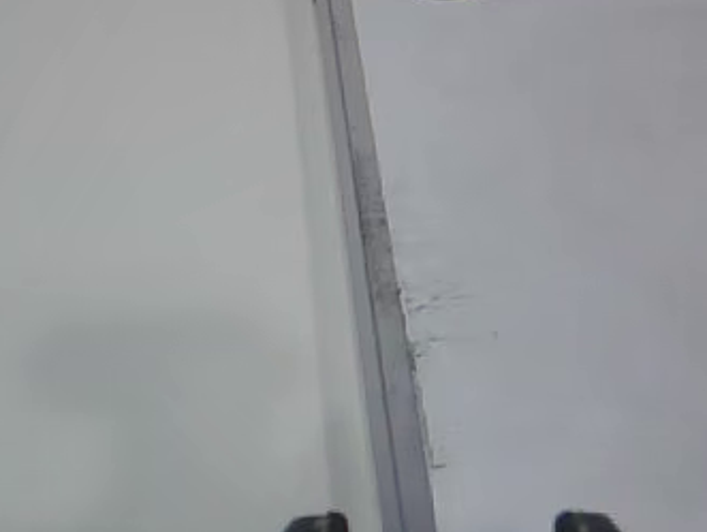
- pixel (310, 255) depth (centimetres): 41.9
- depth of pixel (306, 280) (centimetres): 41.0
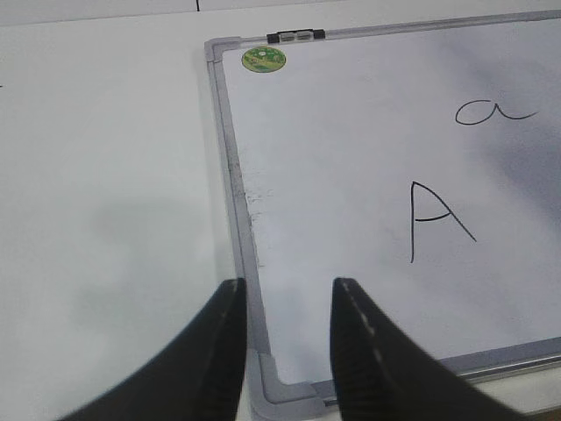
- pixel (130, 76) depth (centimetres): 50.9
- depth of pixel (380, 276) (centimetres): 34.0
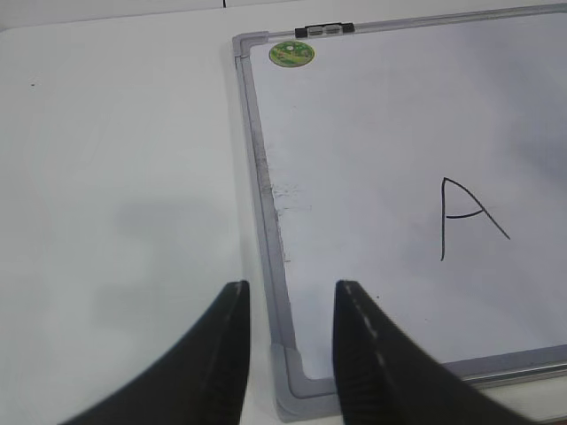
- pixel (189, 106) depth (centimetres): 47.9
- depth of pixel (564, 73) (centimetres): 48.6
